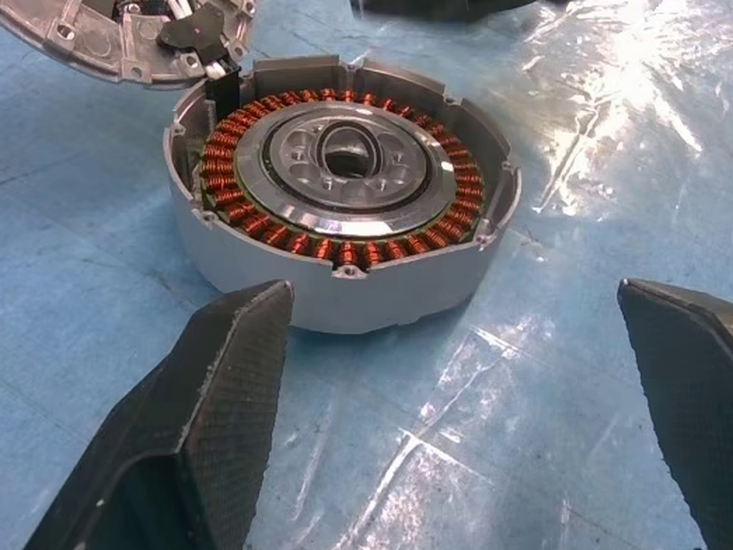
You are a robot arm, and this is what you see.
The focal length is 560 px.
The spot at pixel x=436, y=545: more than 10 inches from the lens or not?
no
camera to the spot at pixel x=88, y=354 distance pls
roughly 5.2 inches
Could you estimate how far the spot at pixel x=651, y=62 is from the camera?
roughly 11.4 inches
Compare the depth of the spot at pixel x=572, y=39 and the spot at pixel x=9, y=90; which is closer to the camera?
the spot at pixel x=9, y=90
